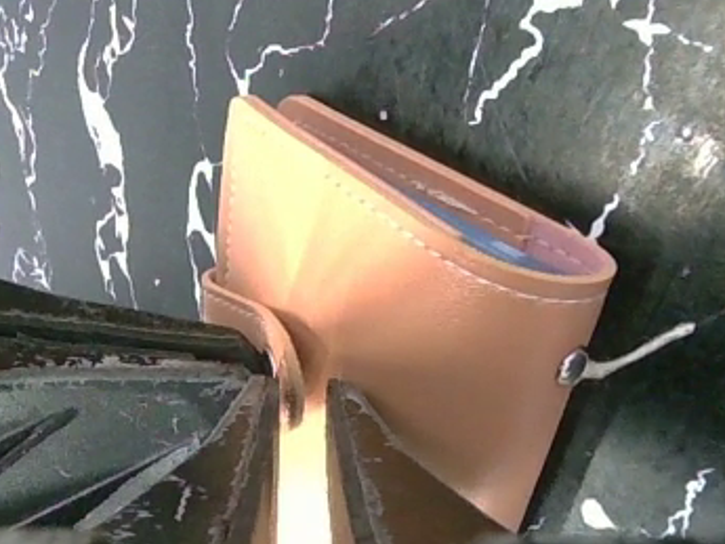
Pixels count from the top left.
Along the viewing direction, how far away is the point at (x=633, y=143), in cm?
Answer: 11.5
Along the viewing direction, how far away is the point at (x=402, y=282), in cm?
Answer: 13.0
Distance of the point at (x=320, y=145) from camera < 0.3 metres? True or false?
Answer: true
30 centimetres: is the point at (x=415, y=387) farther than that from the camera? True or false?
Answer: false
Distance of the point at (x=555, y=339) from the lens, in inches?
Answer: 4.7
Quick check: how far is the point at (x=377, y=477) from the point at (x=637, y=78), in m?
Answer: 0.063
